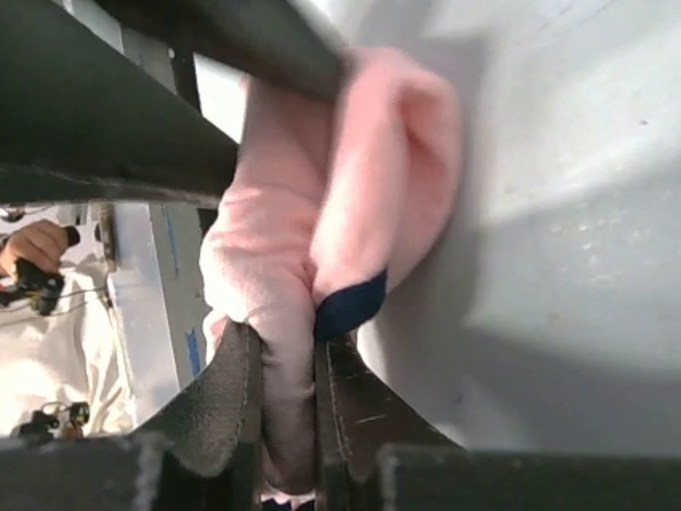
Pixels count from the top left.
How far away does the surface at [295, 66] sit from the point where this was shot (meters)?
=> Estimated at 0.118 m.
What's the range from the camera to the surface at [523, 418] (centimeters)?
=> About 11.6 cm.
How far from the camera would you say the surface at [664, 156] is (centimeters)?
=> About 8.4 cm.
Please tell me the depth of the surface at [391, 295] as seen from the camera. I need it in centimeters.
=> Maybe 15.3 cm.
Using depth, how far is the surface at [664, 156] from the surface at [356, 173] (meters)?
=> Close to 0.053 m.
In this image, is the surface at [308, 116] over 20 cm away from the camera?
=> no
